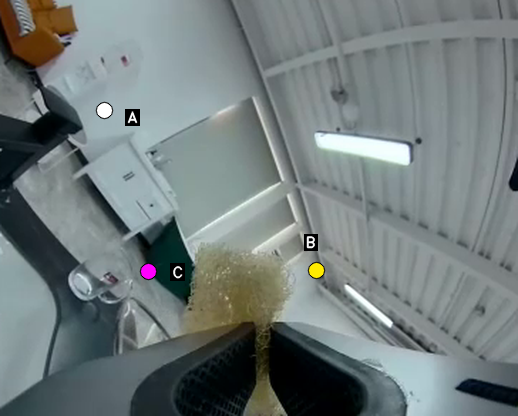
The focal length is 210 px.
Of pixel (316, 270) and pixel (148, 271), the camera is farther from pixel (316, 270).
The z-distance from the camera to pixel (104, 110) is 220cm.
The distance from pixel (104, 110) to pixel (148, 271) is 210cm.
